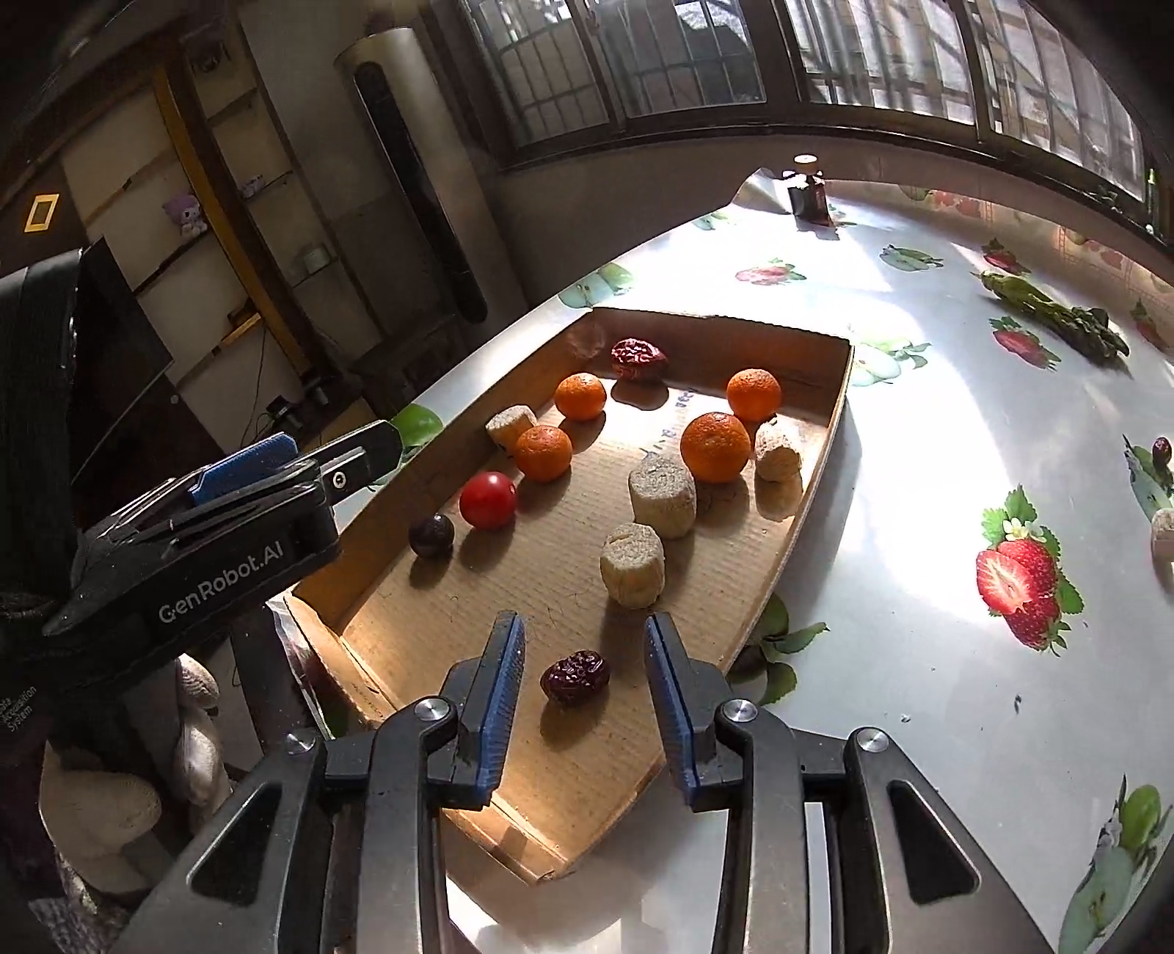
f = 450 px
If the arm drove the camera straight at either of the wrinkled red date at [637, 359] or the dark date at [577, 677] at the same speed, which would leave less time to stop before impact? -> The dark date.
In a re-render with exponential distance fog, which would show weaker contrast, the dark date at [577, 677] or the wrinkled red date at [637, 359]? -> The wrinkled red date.
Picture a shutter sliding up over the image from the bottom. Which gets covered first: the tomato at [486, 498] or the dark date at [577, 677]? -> The dark date.
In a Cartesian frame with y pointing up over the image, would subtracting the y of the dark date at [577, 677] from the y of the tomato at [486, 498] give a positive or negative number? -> Positive.
